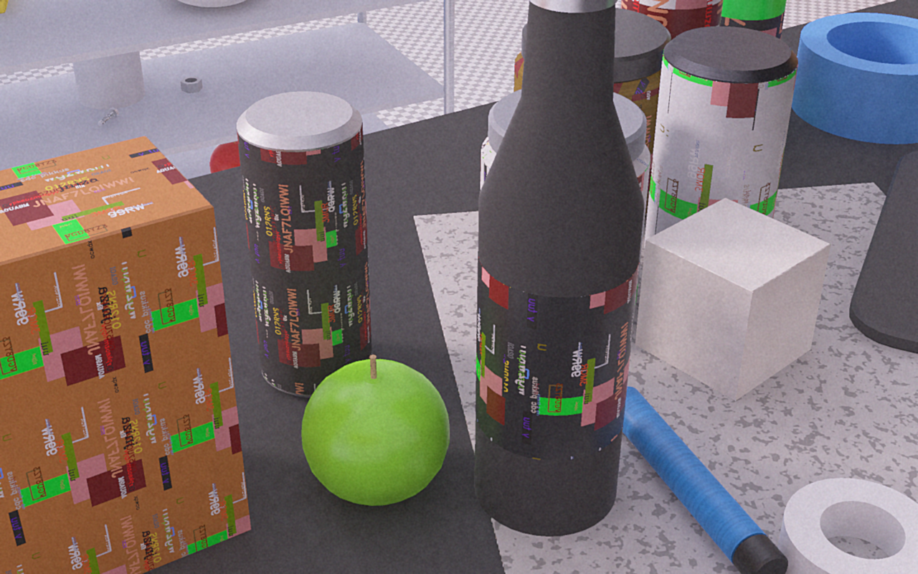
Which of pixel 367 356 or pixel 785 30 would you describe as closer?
pixel 367 356

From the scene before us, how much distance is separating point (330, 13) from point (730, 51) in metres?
1.051

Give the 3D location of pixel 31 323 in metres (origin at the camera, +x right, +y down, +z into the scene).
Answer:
(-0.140, 0.012, 0.407)

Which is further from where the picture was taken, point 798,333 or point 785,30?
point 785,30

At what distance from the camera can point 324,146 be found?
50.8 cm

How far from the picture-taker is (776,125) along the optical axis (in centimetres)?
61.3

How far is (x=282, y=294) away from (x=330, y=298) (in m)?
0.021

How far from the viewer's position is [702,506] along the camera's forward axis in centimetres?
49.7

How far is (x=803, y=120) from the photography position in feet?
2.743

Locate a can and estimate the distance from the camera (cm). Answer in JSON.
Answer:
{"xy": [306, 236], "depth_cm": 52.7}

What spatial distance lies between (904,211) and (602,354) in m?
0.328

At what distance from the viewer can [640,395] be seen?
553 mm

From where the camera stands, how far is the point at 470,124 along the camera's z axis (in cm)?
82.8

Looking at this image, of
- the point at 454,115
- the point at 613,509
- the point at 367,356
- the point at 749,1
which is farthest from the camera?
the point at 454,115

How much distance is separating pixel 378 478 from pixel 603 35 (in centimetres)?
19.4

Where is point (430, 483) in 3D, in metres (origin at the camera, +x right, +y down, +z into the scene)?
(-0.012, 0.083, 0.529)

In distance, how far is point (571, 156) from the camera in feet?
1.378

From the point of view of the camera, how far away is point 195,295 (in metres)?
0.437
